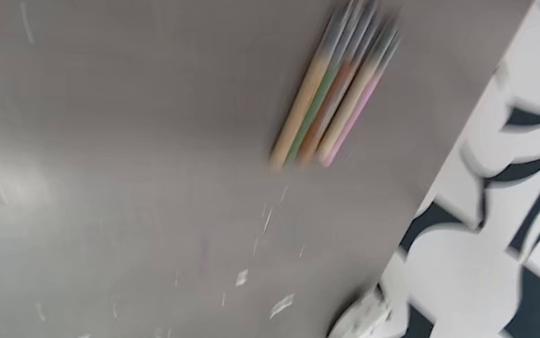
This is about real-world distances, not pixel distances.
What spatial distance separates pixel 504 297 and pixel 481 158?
0.20 m

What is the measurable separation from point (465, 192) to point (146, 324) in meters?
0.55

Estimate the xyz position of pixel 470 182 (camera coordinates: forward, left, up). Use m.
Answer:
(0.693, -0.325, -0.020)

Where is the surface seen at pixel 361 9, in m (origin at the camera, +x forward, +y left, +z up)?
(0.316, -0.068, 0.108)

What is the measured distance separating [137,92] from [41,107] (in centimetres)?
4.5

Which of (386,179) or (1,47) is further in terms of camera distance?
(386,179)

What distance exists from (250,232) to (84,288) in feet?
0.45

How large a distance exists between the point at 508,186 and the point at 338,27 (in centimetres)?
49.0

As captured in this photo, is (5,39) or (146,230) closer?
(5,39)

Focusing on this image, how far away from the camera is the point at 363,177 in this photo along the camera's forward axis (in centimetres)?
48.9

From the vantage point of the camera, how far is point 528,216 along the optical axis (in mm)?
640

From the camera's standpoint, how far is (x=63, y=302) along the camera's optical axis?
0.27 metres

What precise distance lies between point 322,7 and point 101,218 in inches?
7.24

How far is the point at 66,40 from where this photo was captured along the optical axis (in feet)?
0.66

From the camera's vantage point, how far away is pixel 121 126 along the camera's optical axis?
0.24 meters

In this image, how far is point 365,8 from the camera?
1.062 feet

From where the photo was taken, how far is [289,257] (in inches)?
17.98

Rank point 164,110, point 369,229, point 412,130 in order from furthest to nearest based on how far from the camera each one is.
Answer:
point 369,229 > point 412,130 > point 164,110

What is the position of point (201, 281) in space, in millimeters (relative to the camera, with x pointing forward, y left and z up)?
(365, 51, -82)

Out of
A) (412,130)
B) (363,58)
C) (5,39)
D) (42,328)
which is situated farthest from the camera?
(412,130)

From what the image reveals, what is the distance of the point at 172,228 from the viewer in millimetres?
308

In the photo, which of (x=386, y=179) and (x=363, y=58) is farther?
(x=386, y=179)

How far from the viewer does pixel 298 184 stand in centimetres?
39.6
